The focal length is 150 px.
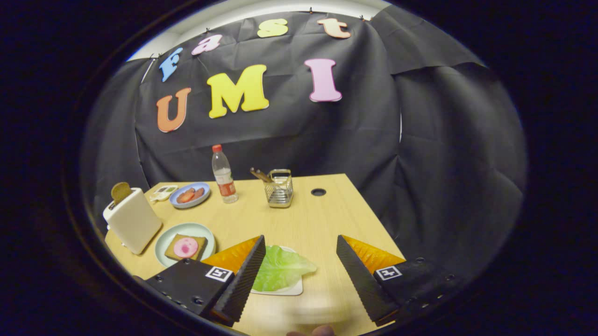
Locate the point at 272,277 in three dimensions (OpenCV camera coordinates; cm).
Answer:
(-5.3, 20.9, 18.8)

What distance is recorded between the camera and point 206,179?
2.597 ft

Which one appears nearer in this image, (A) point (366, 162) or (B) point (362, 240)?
(B) point (362, 240)

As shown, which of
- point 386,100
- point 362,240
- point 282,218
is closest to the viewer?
point 362,240

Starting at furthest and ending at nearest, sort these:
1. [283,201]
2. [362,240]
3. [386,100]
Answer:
[386,100]
[283,201]
[362,240]

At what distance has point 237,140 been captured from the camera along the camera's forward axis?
0.739 m

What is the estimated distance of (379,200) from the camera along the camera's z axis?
2.799ft

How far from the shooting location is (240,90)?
65.0 cm

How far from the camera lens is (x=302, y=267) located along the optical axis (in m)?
0.214

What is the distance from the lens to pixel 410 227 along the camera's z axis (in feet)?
2.018

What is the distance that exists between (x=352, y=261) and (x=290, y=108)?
763 millimetres

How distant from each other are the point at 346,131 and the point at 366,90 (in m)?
0.303

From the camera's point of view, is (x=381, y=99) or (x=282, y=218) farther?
(x=381, y=99)

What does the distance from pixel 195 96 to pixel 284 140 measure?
2.186 feet

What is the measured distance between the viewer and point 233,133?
2.388ft

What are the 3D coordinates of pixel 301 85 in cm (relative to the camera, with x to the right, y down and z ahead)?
(-1.0, -50.7, 65.7)

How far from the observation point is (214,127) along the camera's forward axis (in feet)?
2.311

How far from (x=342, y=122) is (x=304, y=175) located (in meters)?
0.399

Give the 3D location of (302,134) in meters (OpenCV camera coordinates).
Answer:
(-0.003, -0.214, 0.758)

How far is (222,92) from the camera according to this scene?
638 millimetres

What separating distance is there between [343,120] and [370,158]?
292 millimetres

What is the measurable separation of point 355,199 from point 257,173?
329 mm

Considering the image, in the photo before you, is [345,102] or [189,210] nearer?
[189,210]
